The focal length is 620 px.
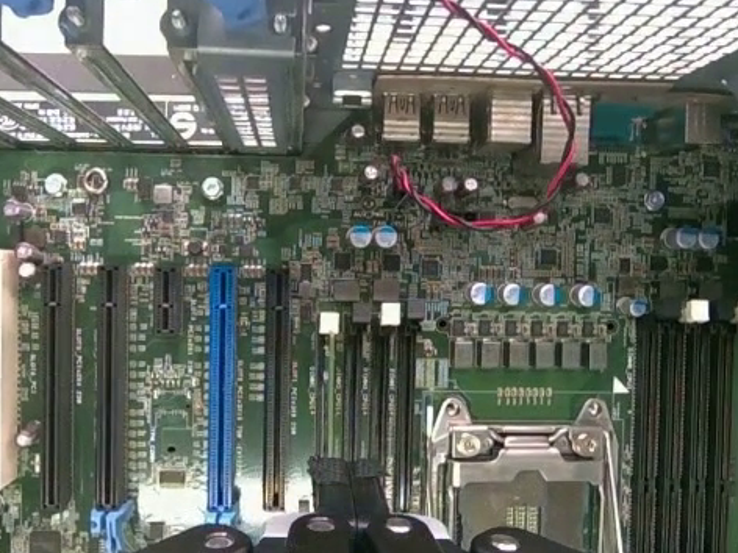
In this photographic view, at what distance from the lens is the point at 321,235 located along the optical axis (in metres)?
0.234

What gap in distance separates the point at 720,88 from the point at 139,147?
0.202 m

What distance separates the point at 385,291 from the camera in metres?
0.231

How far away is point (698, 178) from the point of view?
9.93 inches

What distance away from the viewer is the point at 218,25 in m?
0.122

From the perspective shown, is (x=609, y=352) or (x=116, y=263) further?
(x=609, y=352)

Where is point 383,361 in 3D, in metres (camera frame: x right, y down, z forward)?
(0.005, 0.032, 0.235)

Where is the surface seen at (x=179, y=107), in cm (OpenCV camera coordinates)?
(-5.3, -4.8, 17.0)

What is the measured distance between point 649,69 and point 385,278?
0.363 feet

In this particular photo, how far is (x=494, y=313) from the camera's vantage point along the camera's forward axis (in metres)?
0.242

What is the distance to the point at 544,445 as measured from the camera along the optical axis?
23.7 cm

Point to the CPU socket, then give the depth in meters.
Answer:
[523,453], 0.235 meters

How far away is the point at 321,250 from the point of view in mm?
234

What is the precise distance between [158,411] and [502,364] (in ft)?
0.435

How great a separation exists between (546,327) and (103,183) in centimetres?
17.7

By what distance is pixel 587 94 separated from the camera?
0.217 meters
